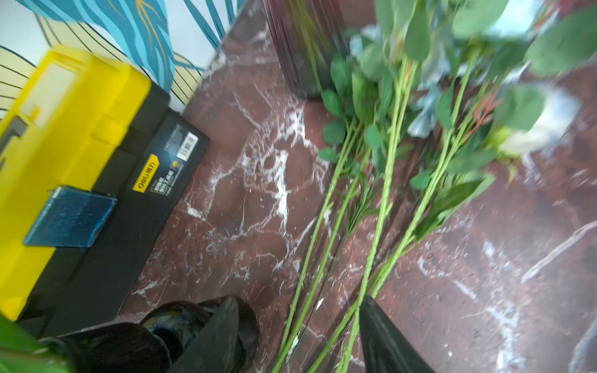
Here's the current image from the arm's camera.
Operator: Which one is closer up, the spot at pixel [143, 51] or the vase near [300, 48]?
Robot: vase near [300, 48]
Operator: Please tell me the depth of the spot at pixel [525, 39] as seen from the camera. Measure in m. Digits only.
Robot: 0.187
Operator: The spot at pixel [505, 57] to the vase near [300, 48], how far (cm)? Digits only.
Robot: 20.8
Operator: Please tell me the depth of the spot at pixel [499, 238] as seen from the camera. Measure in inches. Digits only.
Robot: 8.3
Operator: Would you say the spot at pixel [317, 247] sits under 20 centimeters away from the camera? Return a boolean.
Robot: False
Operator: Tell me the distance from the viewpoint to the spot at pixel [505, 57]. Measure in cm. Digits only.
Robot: 20.1
